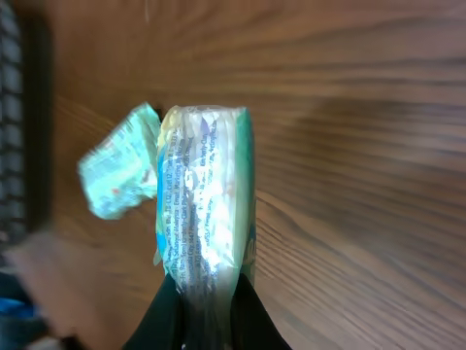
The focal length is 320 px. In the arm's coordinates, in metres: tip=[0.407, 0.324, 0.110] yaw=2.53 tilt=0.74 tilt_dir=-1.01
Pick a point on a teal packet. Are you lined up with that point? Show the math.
Teal packet: at (118, 165)
Where the gripper would land, going straight down: (346, 208)
Error right in the image ≈ -0.202 m
Error up in the image ≈ 0.009 m
Image right, in the arm's axes = (cos(yaw), sin(yaw)) = (cos(2.53), sin(2.53)) = (-0.819, 0.574)
Image up, in the arm's axes = (-sin(yaw), cos(yaw)) = (-0.574, -0.819)
Move = error right × image right + error up × image up = -0.202 × (-0.819, 0.574) + 0.009 × (-0.574, -0.819) = (0.160, -0.123) m
Target = tip + move = (0.407, 0.324) + (0.160, -0.123) = (0.567, 0.201) m
Length of the move = √(0.160² + (-0.123)²) = 0.202 m
Lined up (within 0.02 m)? 0.202 ≥ 0.02, so no
